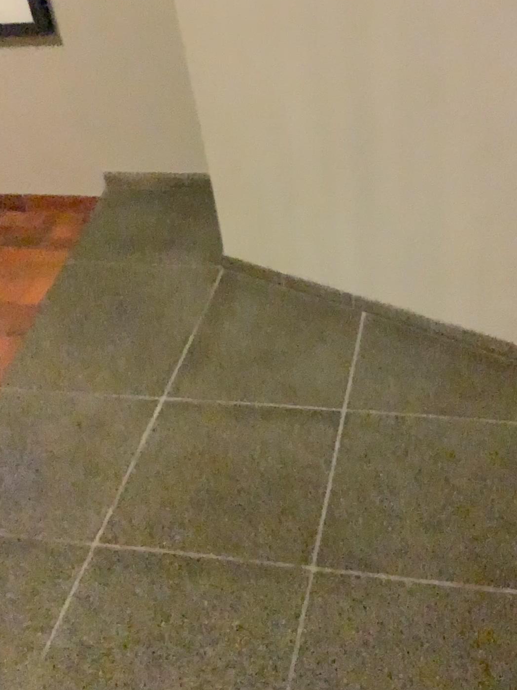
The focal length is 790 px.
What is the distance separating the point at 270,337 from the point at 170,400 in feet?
1.37

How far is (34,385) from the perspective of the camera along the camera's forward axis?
8.74 feet

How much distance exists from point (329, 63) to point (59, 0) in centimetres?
153

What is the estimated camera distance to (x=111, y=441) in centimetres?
241

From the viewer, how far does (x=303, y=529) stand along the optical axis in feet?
6.79

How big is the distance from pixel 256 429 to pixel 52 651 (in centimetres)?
81

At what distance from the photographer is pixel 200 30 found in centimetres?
246

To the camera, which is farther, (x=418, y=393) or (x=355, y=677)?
(x=418, y=393)

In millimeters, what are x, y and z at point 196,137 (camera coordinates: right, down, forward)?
(-279, -933, 3525)

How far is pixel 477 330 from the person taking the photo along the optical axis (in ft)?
8.17

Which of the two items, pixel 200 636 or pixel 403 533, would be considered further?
pixel 403 533

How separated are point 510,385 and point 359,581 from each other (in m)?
0.81

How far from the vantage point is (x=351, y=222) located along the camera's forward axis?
100 inches

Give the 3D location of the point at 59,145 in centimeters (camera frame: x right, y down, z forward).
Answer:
(-93, -93, 367)

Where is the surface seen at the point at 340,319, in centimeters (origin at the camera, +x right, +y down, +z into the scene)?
(28, -9, 271)

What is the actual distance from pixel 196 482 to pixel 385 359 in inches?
28.5

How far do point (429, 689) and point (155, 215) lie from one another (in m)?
2.31

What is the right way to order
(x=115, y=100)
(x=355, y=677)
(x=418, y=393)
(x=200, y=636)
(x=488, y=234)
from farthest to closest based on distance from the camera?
(x=115, y=100), (x=418, y=393), (x=488, y=234), (x=200, y=636), (x=355, y=677)

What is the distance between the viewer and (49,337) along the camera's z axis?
9.36 ft

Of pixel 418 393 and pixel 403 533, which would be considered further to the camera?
pixel 418 393

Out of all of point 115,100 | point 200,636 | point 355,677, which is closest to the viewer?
point 355,677

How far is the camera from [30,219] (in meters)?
3.86

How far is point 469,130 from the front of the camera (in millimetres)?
2089
